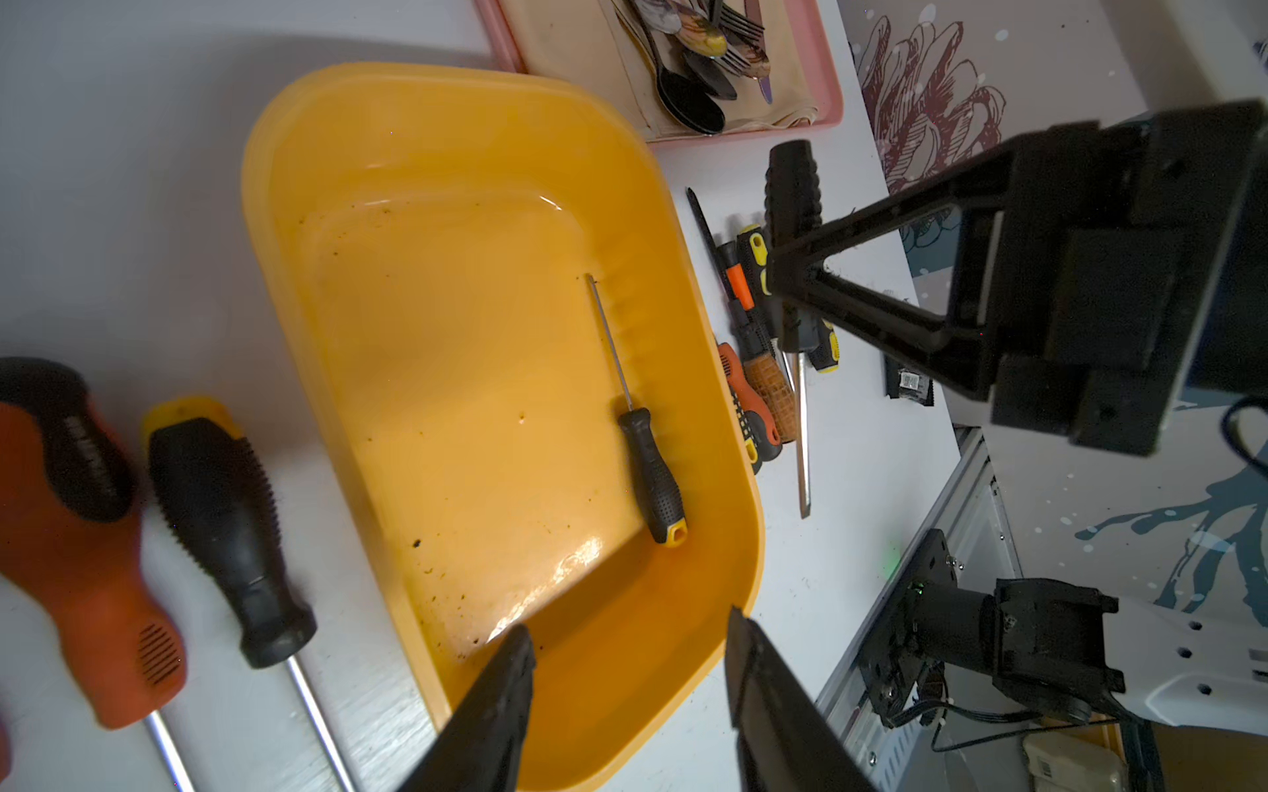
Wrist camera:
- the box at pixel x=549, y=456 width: 16.0 cm.
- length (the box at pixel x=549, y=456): 24.7 cm.
